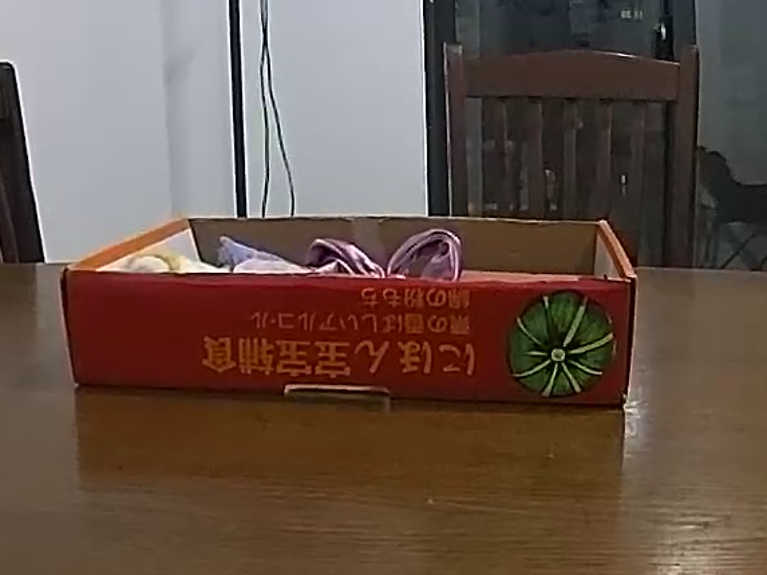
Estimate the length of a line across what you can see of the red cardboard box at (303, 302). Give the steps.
True span ≈ 32.0 cm
Edge pixels: (63, 294), (632, 315)
Span in pixels = √((632 − 63)² + (315 − 294)²) = 569 px
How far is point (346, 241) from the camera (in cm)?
75.1
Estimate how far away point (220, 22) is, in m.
2.161
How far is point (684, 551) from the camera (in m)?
0.357
